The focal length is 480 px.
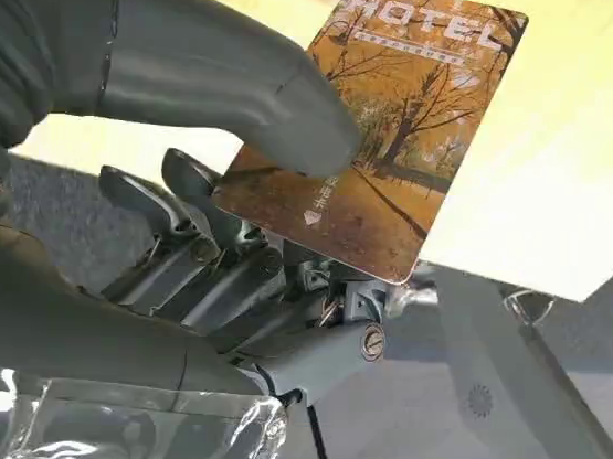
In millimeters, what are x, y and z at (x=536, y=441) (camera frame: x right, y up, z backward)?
(565, -524, -1128)

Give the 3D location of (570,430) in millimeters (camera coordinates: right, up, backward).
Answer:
(682, -522, -1177)

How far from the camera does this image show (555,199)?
0.421m

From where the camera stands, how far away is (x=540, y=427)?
1.158 meters

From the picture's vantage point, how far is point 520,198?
1.342 feet

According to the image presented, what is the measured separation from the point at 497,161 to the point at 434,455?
292.8 centimetres

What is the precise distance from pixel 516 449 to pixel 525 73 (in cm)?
116.2

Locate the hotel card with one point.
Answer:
[379, 119]

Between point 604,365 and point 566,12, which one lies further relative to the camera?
point 604,365

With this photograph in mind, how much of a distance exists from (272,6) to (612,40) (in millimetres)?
243

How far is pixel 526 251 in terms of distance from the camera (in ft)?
1.518

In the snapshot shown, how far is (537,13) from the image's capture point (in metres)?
0.296

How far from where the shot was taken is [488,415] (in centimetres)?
128.5

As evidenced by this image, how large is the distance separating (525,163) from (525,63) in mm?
93

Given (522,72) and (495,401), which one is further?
(495,401)

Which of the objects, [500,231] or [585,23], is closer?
[585,23]

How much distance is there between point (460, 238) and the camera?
426 millimetres

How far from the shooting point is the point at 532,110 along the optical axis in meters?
0.348
